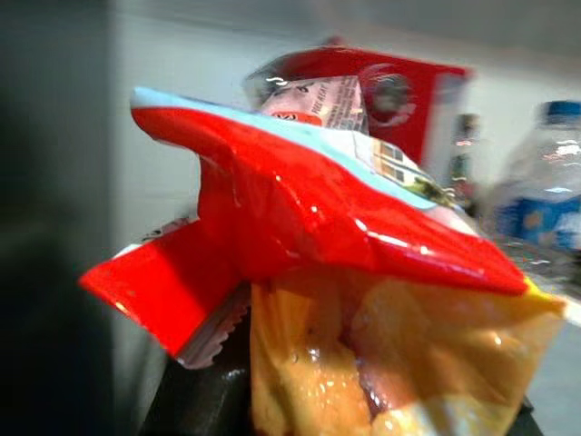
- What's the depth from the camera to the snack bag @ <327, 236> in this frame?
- 57 mm
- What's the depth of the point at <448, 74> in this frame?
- 446 mm
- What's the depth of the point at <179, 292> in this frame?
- 63 mm
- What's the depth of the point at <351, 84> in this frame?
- 120 mm
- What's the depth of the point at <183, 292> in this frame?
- 63 mm
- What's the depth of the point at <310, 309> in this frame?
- 62 mm
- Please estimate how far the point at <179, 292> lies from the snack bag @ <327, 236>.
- 27 mm
